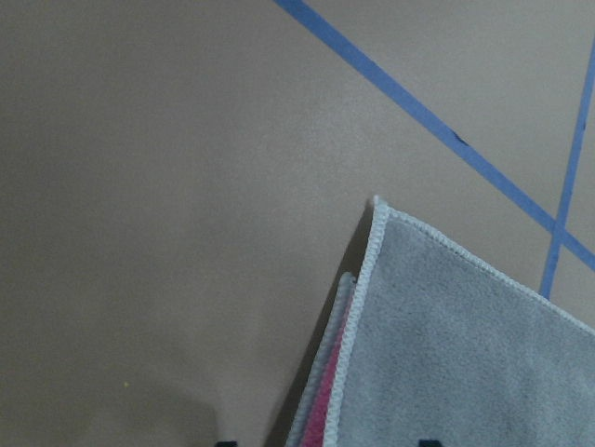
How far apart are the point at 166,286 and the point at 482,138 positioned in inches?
7.35

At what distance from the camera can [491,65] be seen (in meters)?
0.25

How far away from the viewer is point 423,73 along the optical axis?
0.22m

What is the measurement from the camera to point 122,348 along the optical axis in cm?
14.6

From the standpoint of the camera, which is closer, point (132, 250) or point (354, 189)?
point (132, 250)

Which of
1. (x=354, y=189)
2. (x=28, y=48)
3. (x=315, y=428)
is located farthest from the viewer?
(x=354, y=189)

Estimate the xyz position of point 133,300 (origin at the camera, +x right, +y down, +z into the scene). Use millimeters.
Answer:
(-56, 26, 149)

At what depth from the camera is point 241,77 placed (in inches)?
6.88

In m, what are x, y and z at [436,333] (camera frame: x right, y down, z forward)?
(0.066, 0.051, 0.204)

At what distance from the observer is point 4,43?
0.449ft

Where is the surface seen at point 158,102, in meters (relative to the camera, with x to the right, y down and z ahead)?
(-0.051, -0.045, 0.158)

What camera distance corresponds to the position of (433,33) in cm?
23.0

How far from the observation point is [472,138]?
237mm

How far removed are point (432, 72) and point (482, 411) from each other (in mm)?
174

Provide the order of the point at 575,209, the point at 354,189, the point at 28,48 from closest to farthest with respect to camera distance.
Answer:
the point at 28,48, the point at 354,189, the point at 575,209

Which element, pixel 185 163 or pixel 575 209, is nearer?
pixel 185 163

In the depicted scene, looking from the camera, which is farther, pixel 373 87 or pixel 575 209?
pixel 575 209

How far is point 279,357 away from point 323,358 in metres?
0.02

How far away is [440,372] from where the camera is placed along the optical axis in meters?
0.20

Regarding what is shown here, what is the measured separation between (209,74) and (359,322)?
0.12m

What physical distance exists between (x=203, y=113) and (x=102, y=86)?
0.04m

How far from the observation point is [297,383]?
0.572ft

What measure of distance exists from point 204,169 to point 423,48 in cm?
13.8
